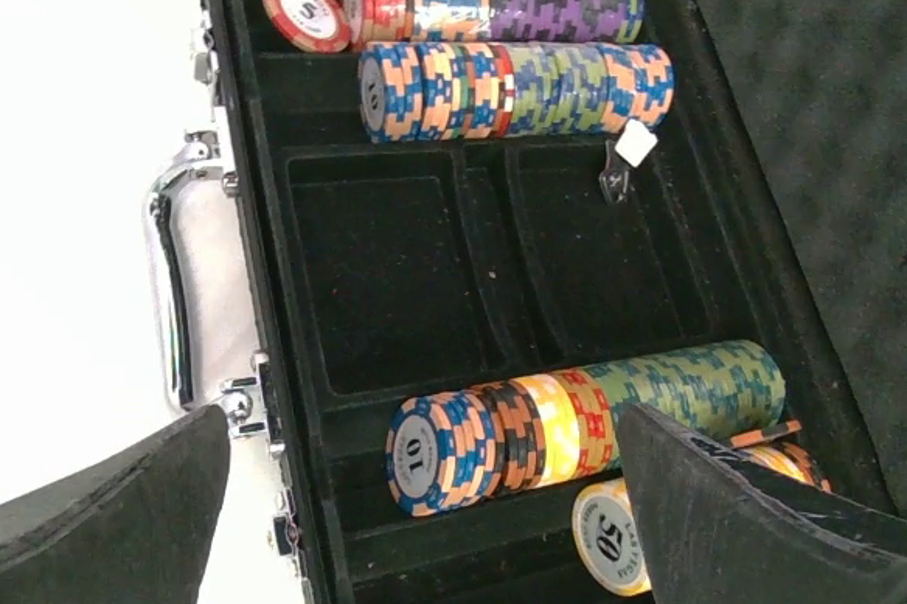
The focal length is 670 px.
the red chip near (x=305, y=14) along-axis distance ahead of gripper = 196 mm
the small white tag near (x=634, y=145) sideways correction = right: 94 mm
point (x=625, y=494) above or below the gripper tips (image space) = below
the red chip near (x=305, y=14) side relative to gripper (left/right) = left
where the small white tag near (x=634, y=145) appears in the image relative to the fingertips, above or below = above
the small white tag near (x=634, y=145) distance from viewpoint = 299 mm
